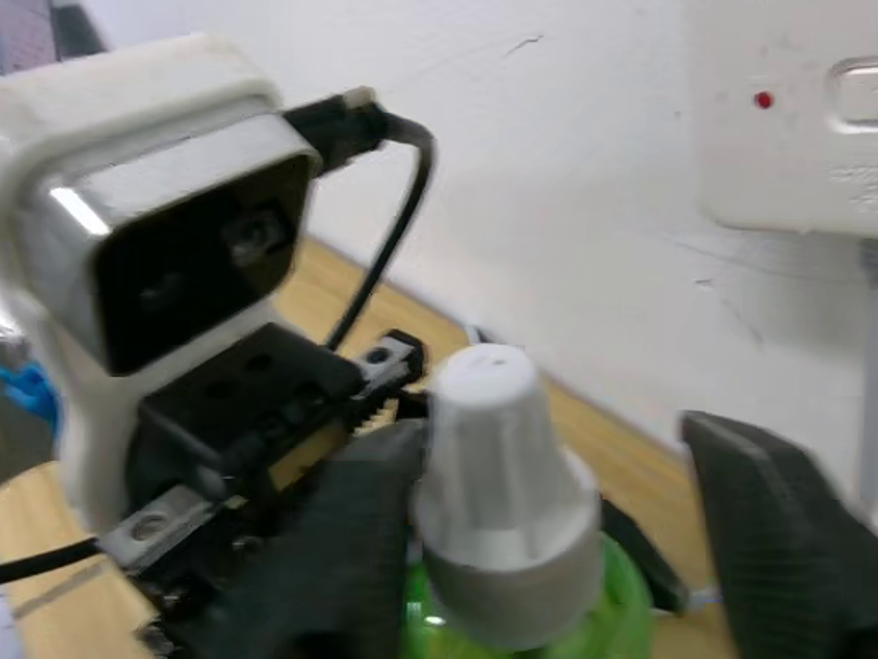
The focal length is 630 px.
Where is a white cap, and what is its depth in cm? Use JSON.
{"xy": [508, 503], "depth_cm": 8.6}
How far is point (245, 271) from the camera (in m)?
0.111
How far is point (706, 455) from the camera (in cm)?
9.1
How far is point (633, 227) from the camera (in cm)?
26.2
